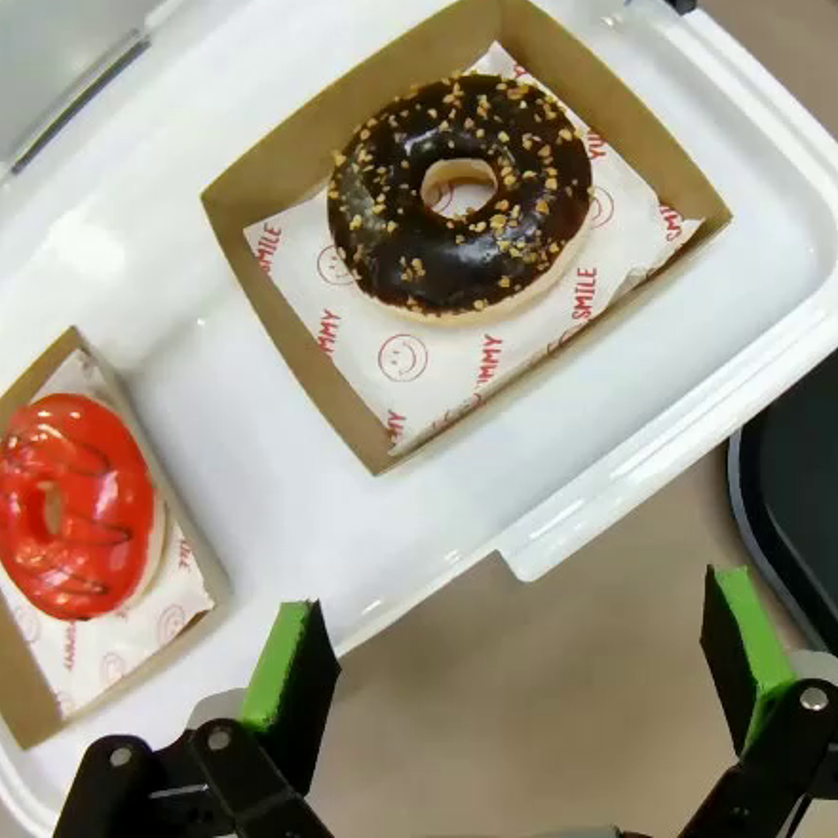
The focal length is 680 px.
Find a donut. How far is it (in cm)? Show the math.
Location: (430, 266)
Edge pixels: (347, 268), (576, 131)
Apparent span = √((576 - 347)² + (268 - 131)²) = 267 px
True span ≈ 9.0 cm
Depth = focal length × true span / apparent span = 680 × 9.0 / 267 = 22.9 cm
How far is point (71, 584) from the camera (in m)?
0.222
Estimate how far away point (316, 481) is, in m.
0.251
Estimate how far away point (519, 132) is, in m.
0.216
